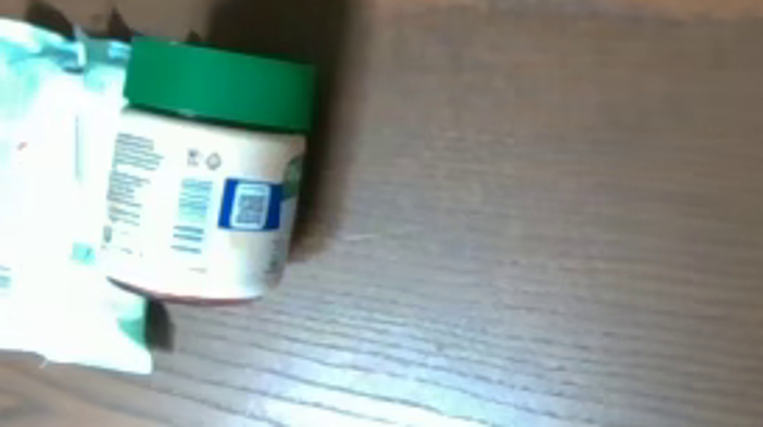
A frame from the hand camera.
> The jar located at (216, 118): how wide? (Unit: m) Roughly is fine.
Around 0.06 m across.
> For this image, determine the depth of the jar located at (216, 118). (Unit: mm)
Around 296 mm.
